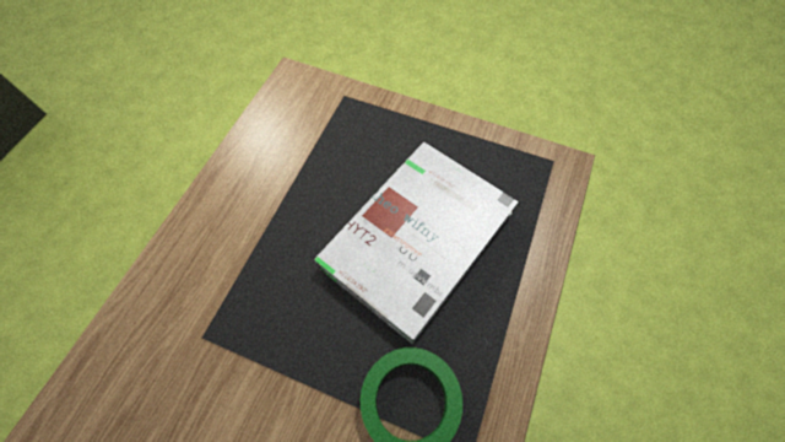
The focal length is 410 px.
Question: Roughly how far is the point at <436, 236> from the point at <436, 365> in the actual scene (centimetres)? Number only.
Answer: 15

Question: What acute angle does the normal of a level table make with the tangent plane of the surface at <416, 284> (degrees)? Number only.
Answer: 90

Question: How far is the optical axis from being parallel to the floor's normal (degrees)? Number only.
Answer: 26

